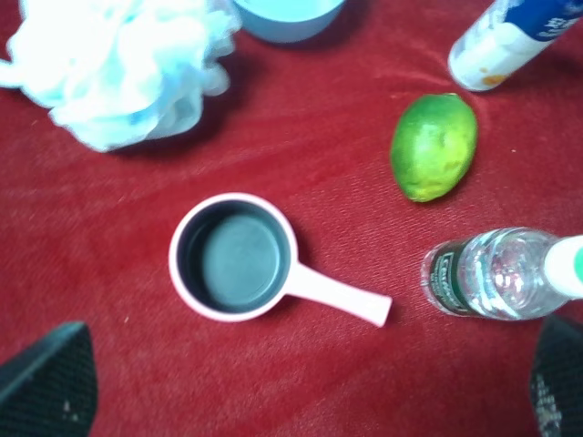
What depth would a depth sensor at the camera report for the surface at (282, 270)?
Around 41.5 cm

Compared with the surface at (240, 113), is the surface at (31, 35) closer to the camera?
Yes

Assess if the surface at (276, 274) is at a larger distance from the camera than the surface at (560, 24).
Yes

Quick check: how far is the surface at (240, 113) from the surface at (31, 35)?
Around 15.9 cm

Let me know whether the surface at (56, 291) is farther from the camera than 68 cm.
No

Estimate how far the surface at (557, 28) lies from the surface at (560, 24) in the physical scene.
Around 0.5 cm

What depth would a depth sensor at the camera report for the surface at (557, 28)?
Around 36.6 cm

